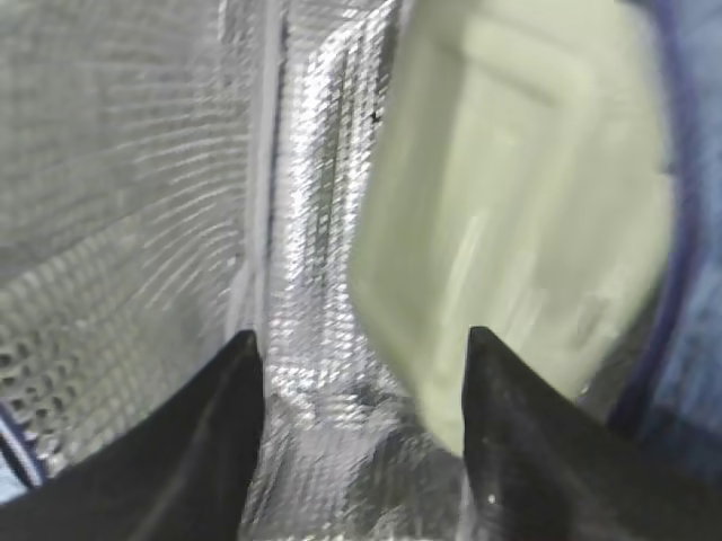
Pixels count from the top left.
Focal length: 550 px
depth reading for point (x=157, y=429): 8.2 centimetres
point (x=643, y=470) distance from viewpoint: 7.0 centimetres
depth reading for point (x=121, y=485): 6.8 centimetres
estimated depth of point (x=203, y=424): 8.4 centimetres
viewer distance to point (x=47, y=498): 6.5 centimetres
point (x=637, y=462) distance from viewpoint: 7.2 centimetres
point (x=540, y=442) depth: 7.7 centimetres
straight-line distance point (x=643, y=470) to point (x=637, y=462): 0.2 centimetres
